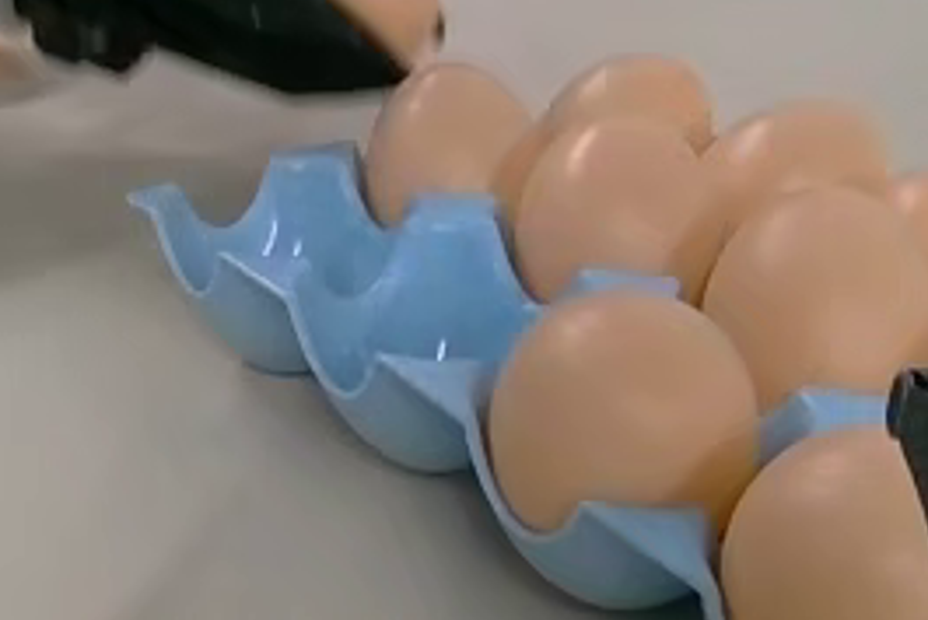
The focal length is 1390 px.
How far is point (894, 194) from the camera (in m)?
0.275
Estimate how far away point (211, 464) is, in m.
0.257
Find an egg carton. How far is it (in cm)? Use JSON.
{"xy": [407, 313], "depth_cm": 26.1}
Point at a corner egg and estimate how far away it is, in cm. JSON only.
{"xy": [618, 401], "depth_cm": 20.2}
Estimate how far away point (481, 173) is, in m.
0.290
